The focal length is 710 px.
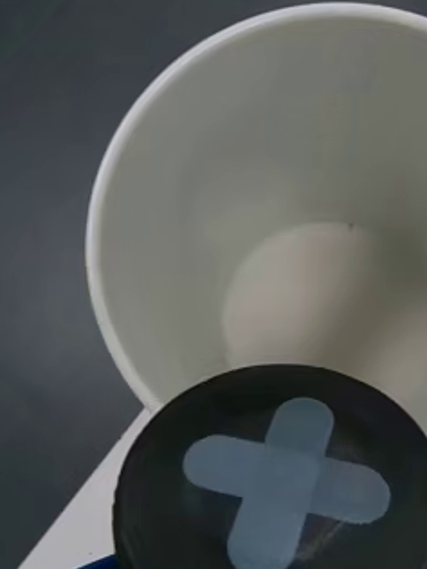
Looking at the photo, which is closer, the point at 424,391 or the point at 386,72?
the point at 386,72

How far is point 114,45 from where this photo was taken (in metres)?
1.424

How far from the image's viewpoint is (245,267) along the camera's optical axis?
1.719ft

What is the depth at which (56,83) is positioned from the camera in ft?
4.662

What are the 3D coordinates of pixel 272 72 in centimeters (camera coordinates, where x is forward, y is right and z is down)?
(34.4, 2.9, -10.1)

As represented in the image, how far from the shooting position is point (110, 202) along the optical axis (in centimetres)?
30.8

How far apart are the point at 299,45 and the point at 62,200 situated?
1.086 meters

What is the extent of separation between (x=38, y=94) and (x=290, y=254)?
103.5cm

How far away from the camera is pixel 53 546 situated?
0.498 meters

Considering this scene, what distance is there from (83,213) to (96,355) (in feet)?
0.879

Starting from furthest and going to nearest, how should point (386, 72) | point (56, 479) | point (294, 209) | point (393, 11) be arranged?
point (56, 479), point (294, 209), point (386, 72), point (393, 11)

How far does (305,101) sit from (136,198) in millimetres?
109

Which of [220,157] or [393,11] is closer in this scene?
[393,11]

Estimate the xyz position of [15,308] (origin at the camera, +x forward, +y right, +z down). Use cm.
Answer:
(133.2, -35.7, 4.6)

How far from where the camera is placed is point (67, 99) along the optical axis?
4.629ft

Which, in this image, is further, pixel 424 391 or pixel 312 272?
pixel 312 272

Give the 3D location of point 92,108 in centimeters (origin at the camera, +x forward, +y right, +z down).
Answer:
(140.1, -22.6, -33.2)

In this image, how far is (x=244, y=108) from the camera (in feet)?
1.192

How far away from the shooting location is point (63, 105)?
140.9 cm

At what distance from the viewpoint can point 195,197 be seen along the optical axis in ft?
1.314

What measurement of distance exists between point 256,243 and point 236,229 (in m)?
0.038

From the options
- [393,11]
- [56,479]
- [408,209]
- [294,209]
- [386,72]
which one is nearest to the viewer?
[393,11]

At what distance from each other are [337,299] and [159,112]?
9.48 inches
